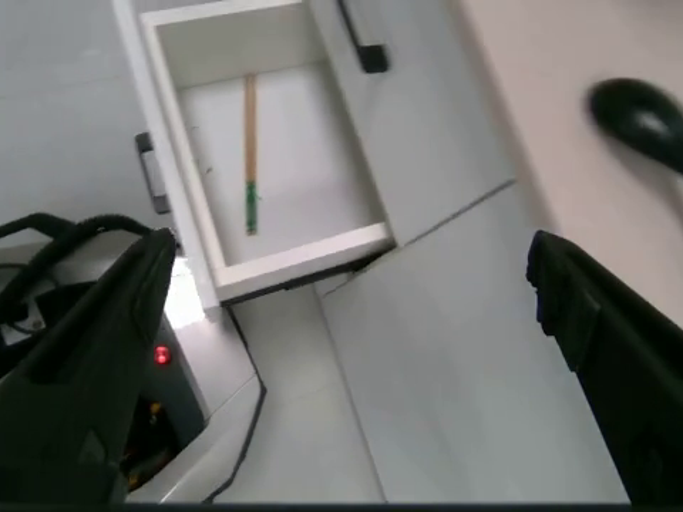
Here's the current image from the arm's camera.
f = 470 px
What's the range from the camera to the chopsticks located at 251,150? about 64.6 cm
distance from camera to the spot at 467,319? about 39.5 cm
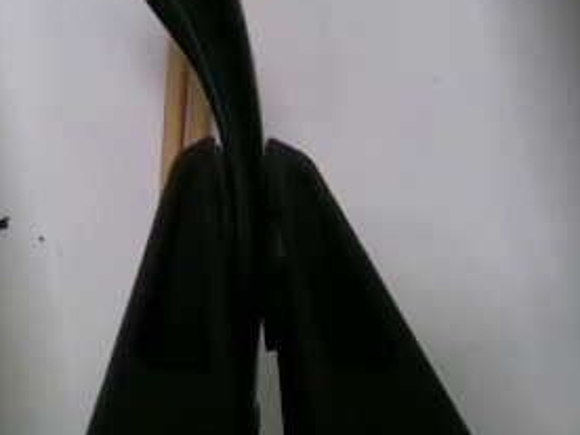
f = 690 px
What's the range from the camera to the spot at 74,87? about 20.8 cm
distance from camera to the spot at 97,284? about 20.5 cm
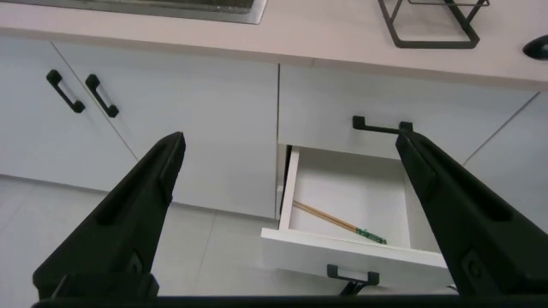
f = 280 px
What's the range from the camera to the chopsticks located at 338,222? about 66.5 cm
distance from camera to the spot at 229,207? about 87.4 cm
